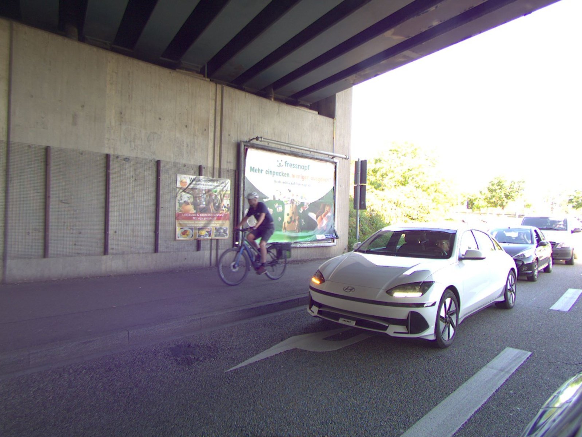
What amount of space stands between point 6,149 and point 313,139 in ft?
25.6

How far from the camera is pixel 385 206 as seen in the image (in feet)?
163

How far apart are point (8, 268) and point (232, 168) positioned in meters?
5.13

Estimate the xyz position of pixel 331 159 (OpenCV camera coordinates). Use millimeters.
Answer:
(1312, -1826, 11677)

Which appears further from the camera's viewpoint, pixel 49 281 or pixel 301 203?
pixel 301 203

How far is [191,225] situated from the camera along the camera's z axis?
28.0ft

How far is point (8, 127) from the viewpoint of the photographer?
6145 millimetres

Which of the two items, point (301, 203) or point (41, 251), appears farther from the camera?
point (301, 203)

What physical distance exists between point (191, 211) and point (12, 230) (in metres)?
3.48

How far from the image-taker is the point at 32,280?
20.9 ft

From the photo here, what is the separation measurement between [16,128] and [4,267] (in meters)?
2.37

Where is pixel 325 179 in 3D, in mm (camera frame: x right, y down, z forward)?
(1101, -1198, 11554)

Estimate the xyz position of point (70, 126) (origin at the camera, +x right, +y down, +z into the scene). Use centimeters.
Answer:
(-426, -171, 676)

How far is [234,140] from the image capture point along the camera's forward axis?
9.33m

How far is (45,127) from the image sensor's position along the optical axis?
6.49 m

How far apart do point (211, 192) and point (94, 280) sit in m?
3.26

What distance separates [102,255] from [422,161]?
54.8 meters

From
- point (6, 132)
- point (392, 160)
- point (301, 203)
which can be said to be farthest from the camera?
point (392, 160)

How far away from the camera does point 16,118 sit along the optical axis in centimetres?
619

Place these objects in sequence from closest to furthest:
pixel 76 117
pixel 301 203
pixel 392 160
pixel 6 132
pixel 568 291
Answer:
pixel 6 132 < pixel 76 117 < pixel 568 291 < pixel 301 203 < pixel 392 160

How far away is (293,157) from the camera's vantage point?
1059 cm

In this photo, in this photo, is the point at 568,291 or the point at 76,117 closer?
the point at 76,117

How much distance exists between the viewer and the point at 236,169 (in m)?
9.38
